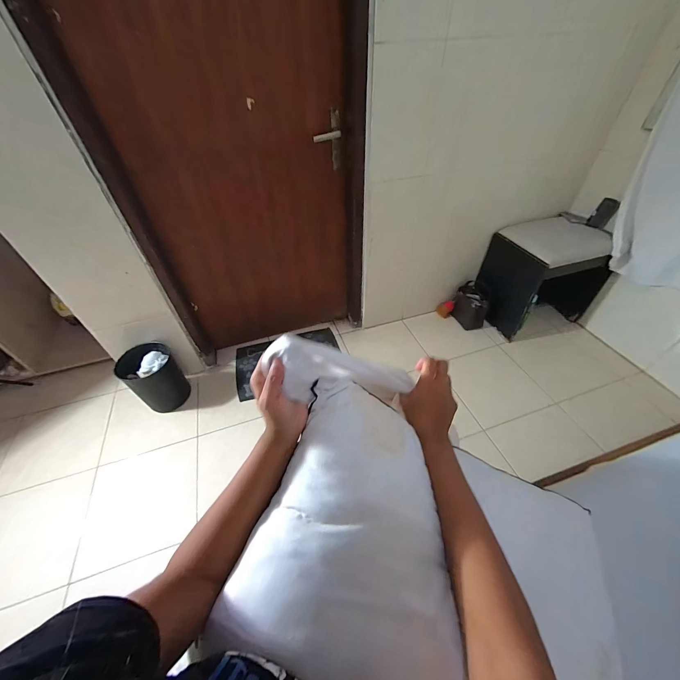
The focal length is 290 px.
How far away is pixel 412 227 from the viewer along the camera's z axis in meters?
1.456

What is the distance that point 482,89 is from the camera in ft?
3.911

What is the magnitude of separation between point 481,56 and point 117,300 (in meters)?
1.727

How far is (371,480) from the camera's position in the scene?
0.341 meters

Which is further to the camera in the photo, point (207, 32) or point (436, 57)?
point (436, 57)

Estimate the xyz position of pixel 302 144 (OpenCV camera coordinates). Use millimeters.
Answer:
(-148, -775, 1154)

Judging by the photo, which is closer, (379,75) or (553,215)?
(379,75)

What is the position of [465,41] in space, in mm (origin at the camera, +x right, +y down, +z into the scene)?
(453, -1078, 1054)

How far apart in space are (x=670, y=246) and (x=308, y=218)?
1651mm

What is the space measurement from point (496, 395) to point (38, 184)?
76.30 inches

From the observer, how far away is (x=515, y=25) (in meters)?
1.089

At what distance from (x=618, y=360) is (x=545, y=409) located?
520 millimetres

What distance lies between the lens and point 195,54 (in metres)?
0.901

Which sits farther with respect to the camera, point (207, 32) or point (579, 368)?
point (579, 368)

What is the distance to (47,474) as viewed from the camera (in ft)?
4.131

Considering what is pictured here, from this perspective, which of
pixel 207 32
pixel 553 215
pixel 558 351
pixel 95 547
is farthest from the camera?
pixel 558 351

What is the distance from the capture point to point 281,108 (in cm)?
106.6

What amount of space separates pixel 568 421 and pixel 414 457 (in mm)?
1359

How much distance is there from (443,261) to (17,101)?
1.694m

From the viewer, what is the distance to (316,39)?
0.984m

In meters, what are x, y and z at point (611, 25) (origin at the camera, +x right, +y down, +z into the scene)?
(1.025, -1.188, 1.100)

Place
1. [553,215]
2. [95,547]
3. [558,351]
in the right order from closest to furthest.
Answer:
[95,547], [553,215], [558,351]

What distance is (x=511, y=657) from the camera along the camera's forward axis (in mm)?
250
